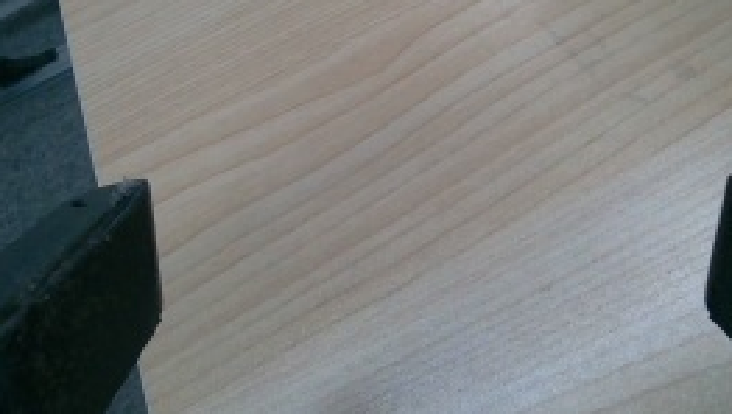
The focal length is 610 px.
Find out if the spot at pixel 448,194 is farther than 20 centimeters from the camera no
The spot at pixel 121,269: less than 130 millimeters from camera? yes
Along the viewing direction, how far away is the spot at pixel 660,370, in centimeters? approximately 13.1 centimeters
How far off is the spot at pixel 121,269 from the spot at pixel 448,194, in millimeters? approximately 97 millimeters
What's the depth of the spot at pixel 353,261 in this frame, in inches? approximately 6.3 inches
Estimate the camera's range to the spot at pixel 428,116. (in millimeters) approximately 177 millimeters
